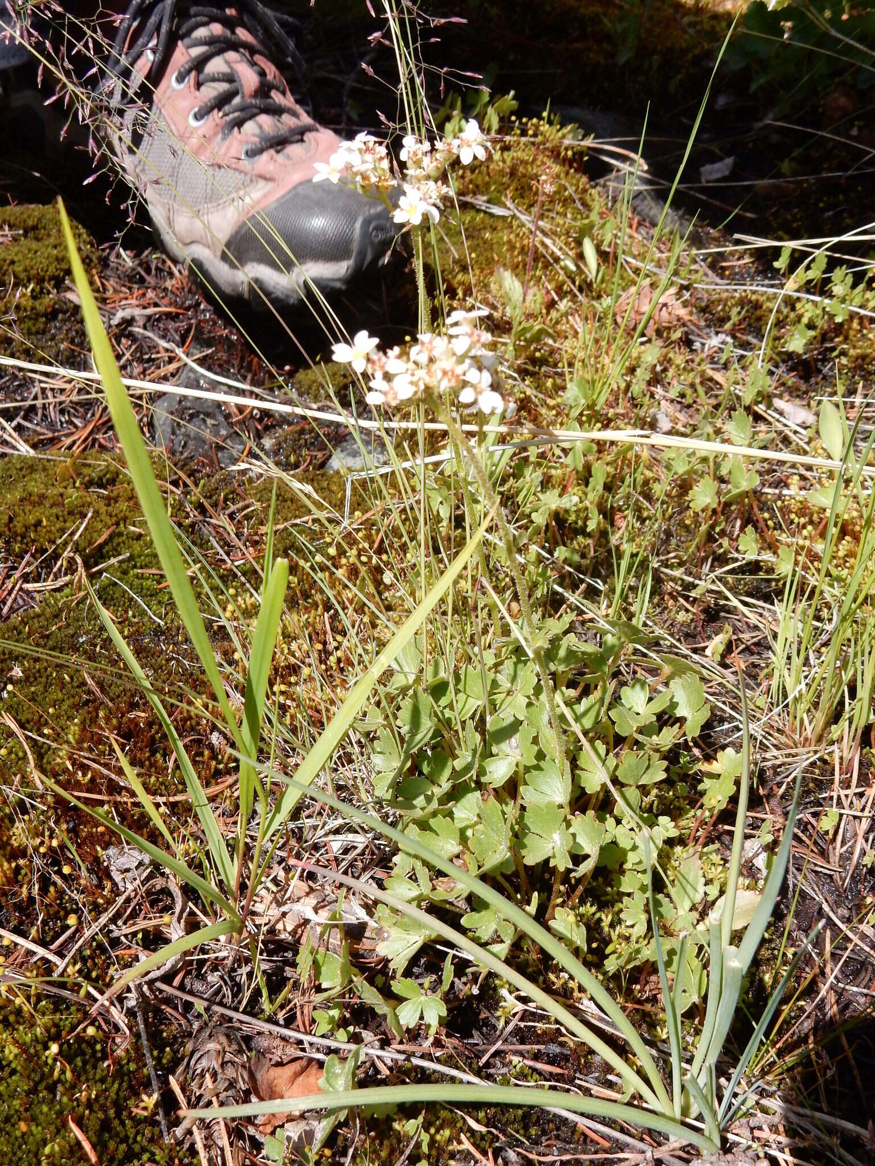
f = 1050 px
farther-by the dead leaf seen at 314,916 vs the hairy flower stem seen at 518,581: 7 centimetres
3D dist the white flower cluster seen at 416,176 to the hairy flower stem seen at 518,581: 15 centimetres
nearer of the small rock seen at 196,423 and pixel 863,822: pixel 863,822
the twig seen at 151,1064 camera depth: 39 centimetres
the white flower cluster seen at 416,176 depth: 37 centimetres
